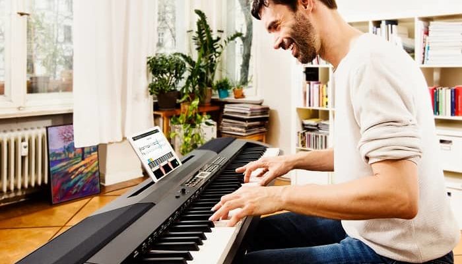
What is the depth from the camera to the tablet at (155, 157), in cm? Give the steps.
Opposite edges: (142, 131), (168, 174)
Real size parallel to the image plane ≈ 18.9 cm
Size in the image = √((168 - 142)² + (174 - 131)²) = 50 px
Focal length ≈ 410 px
Depth = focal length × real size / size in the image = 410 × 18.9 / 50 = 155.0 cm
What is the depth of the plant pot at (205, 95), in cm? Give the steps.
Opposite edges: (209, 87), (204, 105)
Real size parallel to the image plane ≈ 20.4 cm
Size in the image = √((209 - 204)² + (105 - 87)²) = 19 px
Depth = focal length × real size / size in the image = 410 × 20.4 / 19 = 440.2 cm
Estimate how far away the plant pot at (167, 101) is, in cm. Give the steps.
Opposite edges: (156, 96), (178, 96)
Real size parallel to the image plane ≈ 21.3 cm
Size in the image = 178 - 156 = 22 px
Depth = focal length × real size / size in the image = 410 × 21.3 / 22 = 397.0 cm
